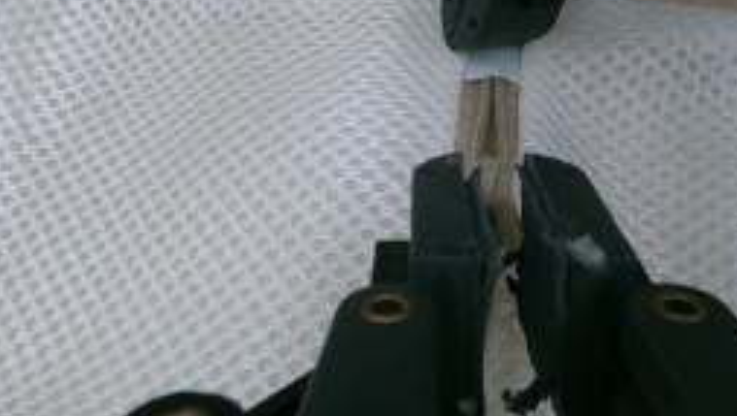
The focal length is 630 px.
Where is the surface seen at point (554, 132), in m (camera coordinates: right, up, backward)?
(0.041, 0.017, -0.135)

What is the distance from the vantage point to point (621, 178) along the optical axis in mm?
129

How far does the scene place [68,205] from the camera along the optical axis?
0.148m

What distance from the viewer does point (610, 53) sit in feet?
0.454

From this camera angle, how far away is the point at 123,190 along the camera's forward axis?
0.484 ft

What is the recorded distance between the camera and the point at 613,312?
0.223 ft

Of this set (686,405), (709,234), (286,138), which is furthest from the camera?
(286,138)

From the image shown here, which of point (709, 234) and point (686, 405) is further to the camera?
point (709, 234)

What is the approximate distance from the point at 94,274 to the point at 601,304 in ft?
0.362

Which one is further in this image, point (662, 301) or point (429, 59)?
point (429, 59)

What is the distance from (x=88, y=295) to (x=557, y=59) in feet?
0.375

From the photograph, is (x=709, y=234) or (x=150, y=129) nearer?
(x=709, y=234)

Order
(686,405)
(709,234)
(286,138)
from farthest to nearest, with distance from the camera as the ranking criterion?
1. (286,138)
2. (709,234)
3. (686,405)

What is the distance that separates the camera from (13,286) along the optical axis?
14.2cm

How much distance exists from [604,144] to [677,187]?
0.058ft

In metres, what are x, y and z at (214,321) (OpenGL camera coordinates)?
(-0.031, -0.023, -0.133)

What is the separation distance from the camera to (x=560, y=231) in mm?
70

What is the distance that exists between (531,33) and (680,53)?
0.112 ft

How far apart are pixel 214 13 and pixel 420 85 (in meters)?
0.059

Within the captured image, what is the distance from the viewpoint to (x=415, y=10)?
0.153 meters

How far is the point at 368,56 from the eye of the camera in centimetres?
15.1

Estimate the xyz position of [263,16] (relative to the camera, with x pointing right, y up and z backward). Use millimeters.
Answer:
(-26, 49, -162)

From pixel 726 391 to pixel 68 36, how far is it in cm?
16.6
